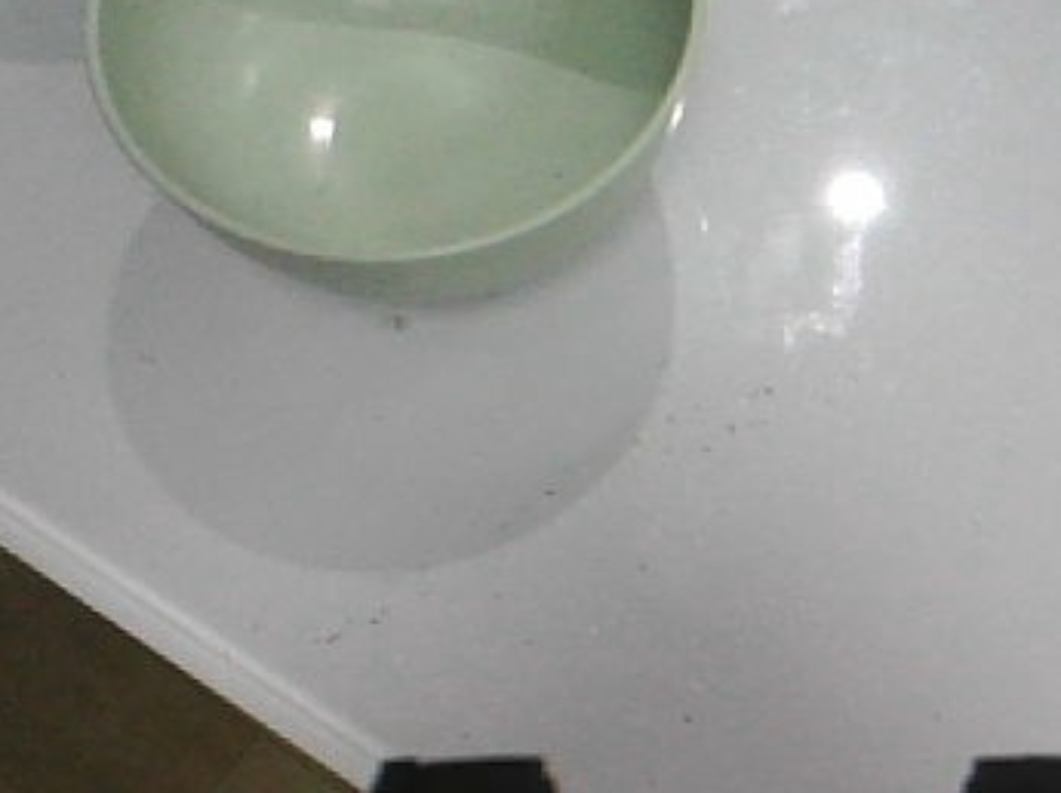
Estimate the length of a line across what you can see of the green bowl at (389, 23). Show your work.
Real size ≈ 13.1 cm
Edges: (90, 16), (696, 16)
Size in the image = 696 - 90 = 606 px
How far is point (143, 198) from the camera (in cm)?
37.6
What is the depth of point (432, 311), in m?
0.37
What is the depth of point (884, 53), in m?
0.40
